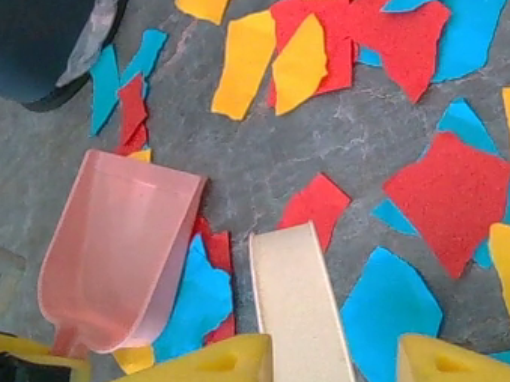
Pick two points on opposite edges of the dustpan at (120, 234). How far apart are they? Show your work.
Real span ≈ 13.4 cm
Edges: (91, 349), (139, 161)
Span in the image = √((139 − 91)² + (349 − 161)²) = 194 px
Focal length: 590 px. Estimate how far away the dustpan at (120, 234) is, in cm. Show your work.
Depth = focal length × real span ÷ span in the image = 590 × 13.4 ÷ 194 = 40.8 cm
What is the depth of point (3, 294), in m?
0.333
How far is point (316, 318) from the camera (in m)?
0.164
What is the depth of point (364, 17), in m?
0.331
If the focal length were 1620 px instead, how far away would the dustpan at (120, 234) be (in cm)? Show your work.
Depth = focal length × real span ÷ span in the image = 1620 × 13.4 ÷ 194 = 111.9 cm
